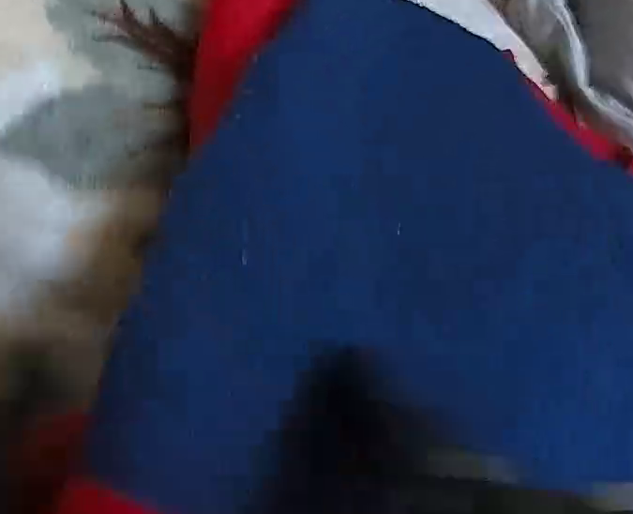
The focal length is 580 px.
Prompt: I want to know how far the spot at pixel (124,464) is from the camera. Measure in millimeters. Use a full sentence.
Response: Relative to the camera, the spot at pixel (124,464) sits at a depth of 88 mm.

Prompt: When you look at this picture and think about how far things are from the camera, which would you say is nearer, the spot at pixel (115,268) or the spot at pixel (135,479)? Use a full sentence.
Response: Of the spot at pixel (115,268) and the spot at pixel (135,479), the camera is closer to the spot at pixel (135,479).

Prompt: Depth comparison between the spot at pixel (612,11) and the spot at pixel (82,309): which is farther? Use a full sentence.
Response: Of the spot at pixel (612,11) and the spot at pixel (82,309), the more remote from the camera is the spot at pixel (612,11).

